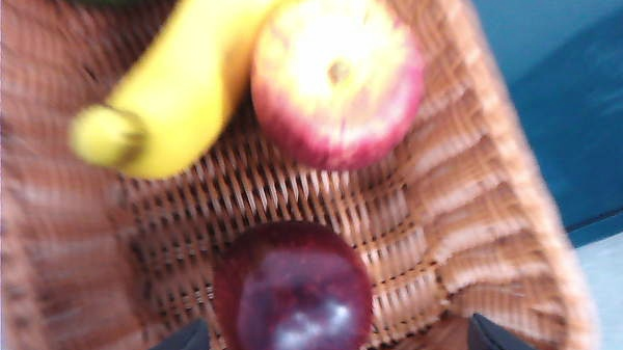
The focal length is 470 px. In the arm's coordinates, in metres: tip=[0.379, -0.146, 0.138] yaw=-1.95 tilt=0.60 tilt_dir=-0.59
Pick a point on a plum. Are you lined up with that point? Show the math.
Plum: pixel (293, 300)
Going straight down, the gripper lands at: (326, 329)
Offset right in the image ~ -0.012 m
Offset up in the image ~ 0.010 m
Image right, in the arm's axes = (cos(yaw), sin(yaw)) = (cos(-1.95), sin(-1.95)) = (-0.370, -0.929)
Image up, in the arm's axes = (-sin(yaw), cos(yaw)) = (0.929, -0.370)
Move = offset right * image right + offset up * image up = -0.012 * (-0.370, -0.929) + 0.010 * (0.929, -0.370) = (0.014, 0.007) m
Target = tip + move = (0.379, -0.146) + (0.014, 0.007) = (0.393, -0.139) m
Length of the move = sqrt(0.014**2 + 0.007**2) = 0.016 m
Lined up (within 0.02 m)? 0.016 < 0.02, so yes
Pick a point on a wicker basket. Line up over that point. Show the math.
Wicker basket: pixel (497, 206)
Going straight down, the gripper lands at: (326, 329)
Offset right in the image ~ 0.074 m
Offset up in the image ~ 0.050 m
Image right, in the arm's axes = (cos(yaw), sin(yaw)) = (cos(-1.95), sin(-1.95)) = (-0.370, -0.929)
Image up, in the arm's axes = (-sin(yaw), cos(yaw)) = (0.929, -0.370)
Move = offset right * image right + offset up * image up = 0.074 * (-0.370, -0.929) + 0.050 * (0.929, -0.370) = (0.019, -0.087) m
Target = tip + move = (0.379, -0.146) + (0.019, -0.087) = (0.398, -0.233) m
Length of the move = sqrt(0.019**2 + (-0.087)**2) = 0.089 m
Lined up before moving (within 0.02 m)? 0.089 >= 0.02, so no
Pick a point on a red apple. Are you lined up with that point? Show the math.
Red apple: pixel (339, 75)
Going straight down, the gripper lands at: (326, 329)
Offset right in the image ~ 0.003 m
Offset up in the image ~ 0.092 m
Image right, in the arm's axes = (cos(yaw), sin(yaw)) = (cos(-1.95), sin(-1.95)) = (-0.370, -0.929)
Image up, in the arm's axes = (-sin(yaw), cos(yaw)) = (0.929, -0.370)
Move = offset right * image right + offset up * image up = 0.003 * (-0.370, -0.929) + 0.092 * (0.929, -0.370) = (0.084, -0.037) m
Target = tip + move = (0.379, -0.146) + (0.084, -0.037) = (0.463, -0.183) m
Length of the move = sqrt(0.084**2 + (-0.037)**2) = 0.092 m
Lined up (within 0.02 m)? 0.092 >= 0.02, so no
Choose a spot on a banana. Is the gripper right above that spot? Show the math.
Banana: pixel (182, 71)
Going straight down, the gripper lands at: (326, 329)
Offset right in the image ~ -0.054 m
Offset up in the image ~ 0.095 m
Image right, in the arm's axes = (cos(yaw), sin(yaw)) = (cos(-1.95), sin(-1.95)) = (-0.370, -0.929)
Image up, in the arm's axes = (-sin(yaw), cos(yaw)) = (0.929, -0.370)
Move = offset right * image right + offset up * image up = -0.054 * (-0.370, -0.929) + 0.095 * (0.929, -0.370) = (0.108, 0.015) m
Target = tip + move = (0.379, -0.146) + (0.108, 0.015) = (0.487, -0.131) m
Length of the move = sqrt(0.108**2 + 0.015**2) = 0.109 m
Lined up (within 0.02 m)? 0.109 >= 0.02, so no
